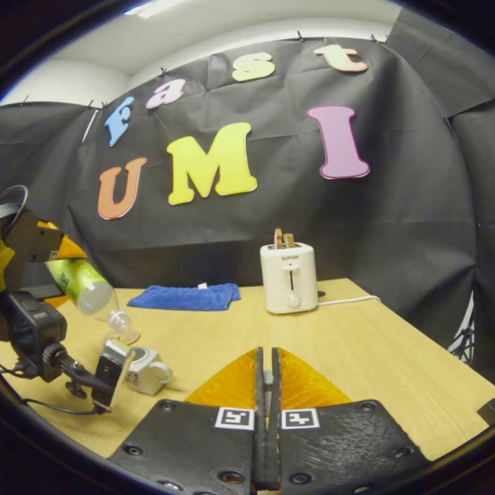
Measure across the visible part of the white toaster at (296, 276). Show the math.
True span ≈ 12.2 cm
Edge pixels: (263, 280), (316, 275)
Apparent span = sqrt((316 - 263)^2 + (280 - 275)^2) = 53 px
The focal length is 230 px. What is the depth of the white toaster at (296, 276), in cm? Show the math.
Depth = focal length * true span / apparent span = 230 * 12.2 / 53 = 52.9 cm
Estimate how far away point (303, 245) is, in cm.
59.6
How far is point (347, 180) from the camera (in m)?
0.633
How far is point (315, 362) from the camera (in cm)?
30.4
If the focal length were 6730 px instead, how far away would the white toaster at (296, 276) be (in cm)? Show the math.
Depth = focal length * true span / apparent span = 6730 * 12.2 / 53 = 1549.2 cm
